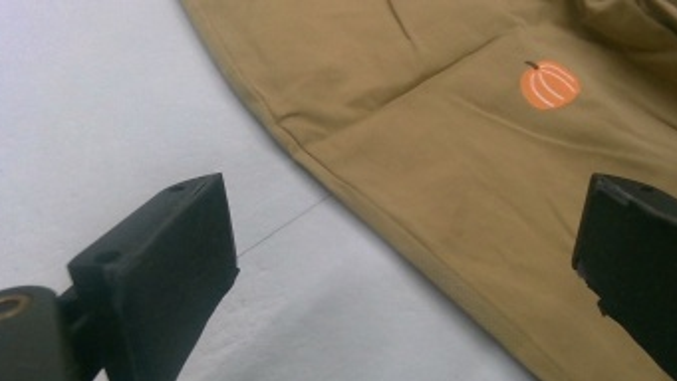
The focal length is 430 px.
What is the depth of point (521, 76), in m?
0.176
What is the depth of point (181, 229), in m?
0.077
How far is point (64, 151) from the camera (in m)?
0.150
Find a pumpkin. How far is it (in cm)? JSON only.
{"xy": [548, 82], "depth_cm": 17.5}
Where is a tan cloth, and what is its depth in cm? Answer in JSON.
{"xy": [380, 84], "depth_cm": 17.0}
